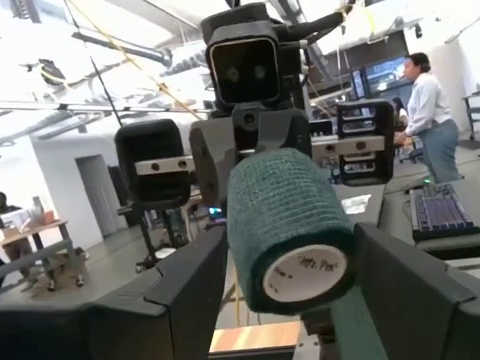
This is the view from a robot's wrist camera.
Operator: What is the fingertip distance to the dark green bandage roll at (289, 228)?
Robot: Roughly 0.006 meters.
